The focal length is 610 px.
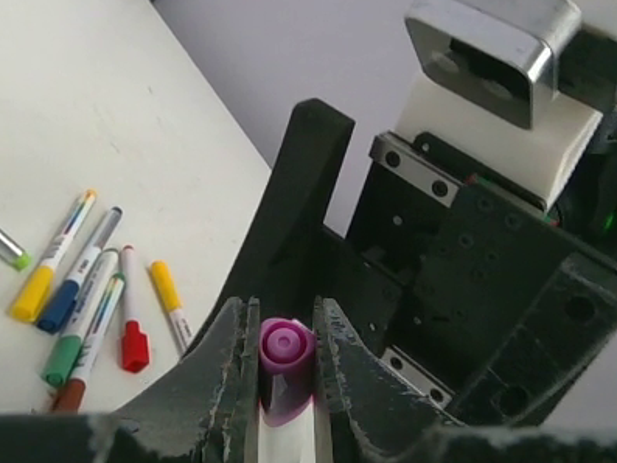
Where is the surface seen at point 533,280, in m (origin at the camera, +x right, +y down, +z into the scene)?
(0.067, 0.015, 0.183)

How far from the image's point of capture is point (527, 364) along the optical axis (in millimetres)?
178

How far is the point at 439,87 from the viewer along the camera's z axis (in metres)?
0.200

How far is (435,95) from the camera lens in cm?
20.2

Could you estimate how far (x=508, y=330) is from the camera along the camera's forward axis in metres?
0.187

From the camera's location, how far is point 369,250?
0.226m

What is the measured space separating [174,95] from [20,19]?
19.2 cm

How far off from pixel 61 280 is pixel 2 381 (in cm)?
8.3

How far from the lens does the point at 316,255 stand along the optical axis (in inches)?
9.11

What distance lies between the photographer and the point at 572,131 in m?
0.178

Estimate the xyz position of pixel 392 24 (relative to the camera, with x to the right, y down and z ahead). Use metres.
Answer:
(0.103, -0.256, 0.758)

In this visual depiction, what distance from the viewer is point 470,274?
0.196m

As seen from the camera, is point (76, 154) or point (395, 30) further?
point (395, 30)

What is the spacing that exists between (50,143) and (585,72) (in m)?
0.396

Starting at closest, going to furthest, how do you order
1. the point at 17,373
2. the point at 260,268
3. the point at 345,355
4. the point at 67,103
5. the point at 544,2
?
the point at 345,355, the point at 544,2, the point at 260,268, the point at 17,373, the point at 67,103

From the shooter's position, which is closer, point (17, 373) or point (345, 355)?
point (345, 355)

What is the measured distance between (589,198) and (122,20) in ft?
2.112

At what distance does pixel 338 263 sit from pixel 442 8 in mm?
99

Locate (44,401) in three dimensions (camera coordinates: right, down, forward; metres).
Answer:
(-0.138, 0.089, 0.311)

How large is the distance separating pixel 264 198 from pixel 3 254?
211mm

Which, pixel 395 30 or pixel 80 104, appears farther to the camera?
pixel 395 30

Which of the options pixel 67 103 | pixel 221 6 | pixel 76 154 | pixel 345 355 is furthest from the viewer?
pixel 221 6

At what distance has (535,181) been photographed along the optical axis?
0.604 feet
